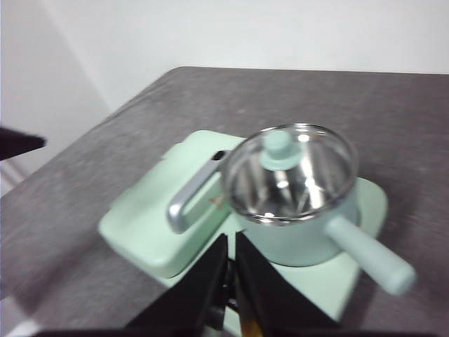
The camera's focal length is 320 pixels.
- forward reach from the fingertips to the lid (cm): 22.7
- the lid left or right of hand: right
